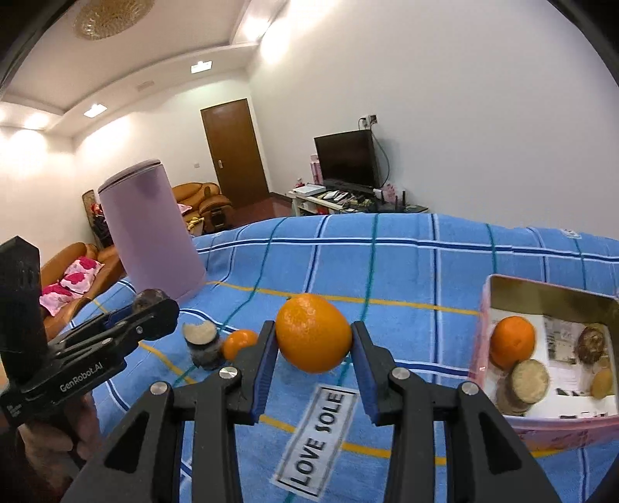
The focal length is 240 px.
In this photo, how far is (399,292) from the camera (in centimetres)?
25.6

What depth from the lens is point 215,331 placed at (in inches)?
8.76

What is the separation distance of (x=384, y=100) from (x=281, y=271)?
160.4cm

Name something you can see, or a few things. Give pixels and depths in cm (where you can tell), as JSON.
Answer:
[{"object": "tin", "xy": [549, 422]}, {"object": "desk", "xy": [406, 271], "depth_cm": 26.4}]

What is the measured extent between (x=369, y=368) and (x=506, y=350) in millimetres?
146

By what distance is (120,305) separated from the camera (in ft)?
1.120

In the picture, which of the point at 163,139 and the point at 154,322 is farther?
the point at 163,139

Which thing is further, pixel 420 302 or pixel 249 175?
pixel 249 175

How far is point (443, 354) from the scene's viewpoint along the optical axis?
0.589 feet

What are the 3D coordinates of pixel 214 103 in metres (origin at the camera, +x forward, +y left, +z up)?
(3.281, 1.771, 2.962)

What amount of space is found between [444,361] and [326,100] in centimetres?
234.0

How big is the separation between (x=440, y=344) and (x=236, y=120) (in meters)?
4.635

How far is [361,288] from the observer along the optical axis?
10.81 inches

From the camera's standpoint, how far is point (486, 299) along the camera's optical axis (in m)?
0.162

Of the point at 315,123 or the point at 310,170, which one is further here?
the point at 310,170

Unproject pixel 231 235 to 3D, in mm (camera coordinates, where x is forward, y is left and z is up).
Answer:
(411, 146, 56)

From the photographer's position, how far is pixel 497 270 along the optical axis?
0.709ft

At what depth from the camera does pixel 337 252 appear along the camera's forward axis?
308mm
